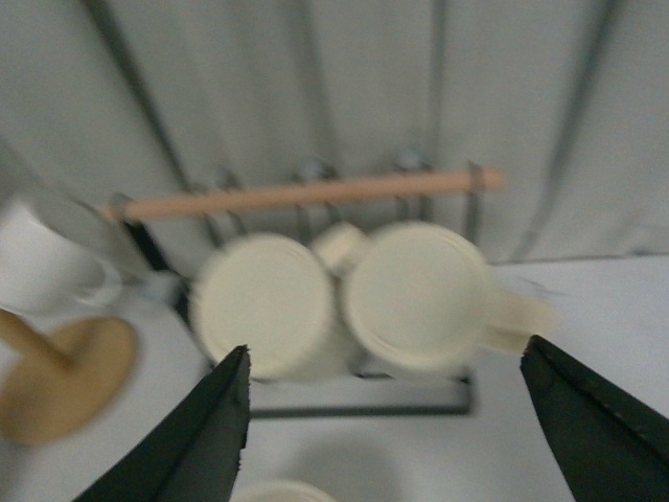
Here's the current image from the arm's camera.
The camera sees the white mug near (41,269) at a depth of 279 mm.
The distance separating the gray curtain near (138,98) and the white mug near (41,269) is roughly 134 mm.
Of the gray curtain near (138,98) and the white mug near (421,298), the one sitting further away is the gray curtain.
